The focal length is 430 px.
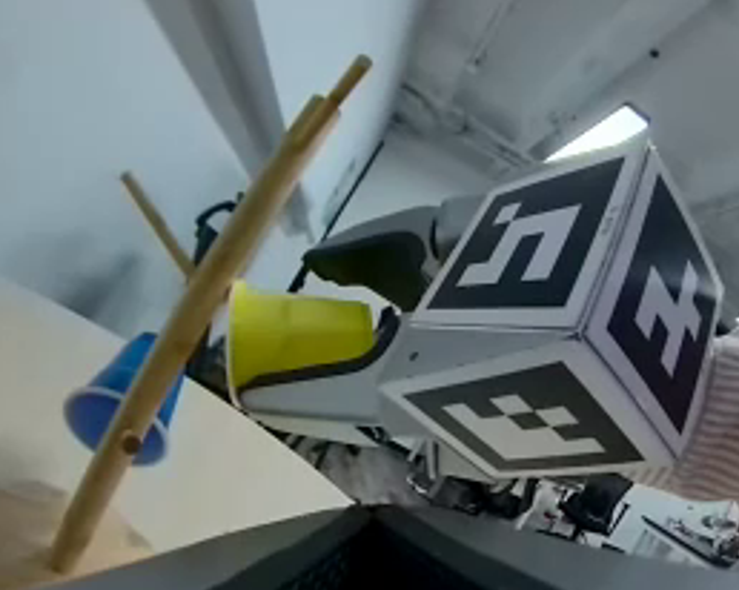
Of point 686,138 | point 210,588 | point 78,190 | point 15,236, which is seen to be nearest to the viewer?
point 210,588

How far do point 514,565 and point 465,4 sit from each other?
318.3 centimetres

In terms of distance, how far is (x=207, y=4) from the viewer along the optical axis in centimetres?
93.4

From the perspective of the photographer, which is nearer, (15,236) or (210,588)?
(210,588)

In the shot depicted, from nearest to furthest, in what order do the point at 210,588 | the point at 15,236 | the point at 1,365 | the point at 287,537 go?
the point at 210,588 < the point at 287,537 < the point at 1,365 < the point at 15,236

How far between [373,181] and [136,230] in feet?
10.64

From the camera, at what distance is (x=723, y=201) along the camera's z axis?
10.135 ft

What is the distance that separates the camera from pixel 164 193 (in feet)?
4.40

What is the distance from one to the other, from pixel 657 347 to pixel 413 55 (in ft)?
12.29

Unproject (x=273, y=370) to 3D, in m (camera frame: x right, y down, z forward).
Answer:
(-0.049, 0.039, 0.216)

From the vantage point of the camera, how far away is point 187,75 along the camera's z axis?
1070mm

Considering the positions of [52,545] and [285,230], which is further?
[285,230]

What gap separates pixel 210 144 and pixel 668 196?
158.0 cm

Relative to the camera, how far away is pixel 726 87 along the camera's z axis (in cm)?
213.4

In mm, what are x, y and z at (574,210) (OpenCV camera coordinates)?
(52, -21, 103)

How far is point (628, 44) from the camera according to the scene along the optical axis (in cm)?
229.5

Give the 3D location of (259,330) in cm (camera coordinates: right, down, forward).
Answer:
(-5.7, 1.9, 22.1)

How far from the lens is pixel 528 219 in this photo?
0.387 ft

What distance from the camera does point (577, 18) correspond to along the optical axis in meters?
2.32

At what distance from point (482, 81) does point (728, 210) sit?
2439 mm

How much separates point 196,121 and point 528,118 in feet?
10.34

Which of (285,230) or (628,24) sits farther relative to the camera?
(285,230)

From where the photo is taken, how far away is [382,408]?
16.5cm
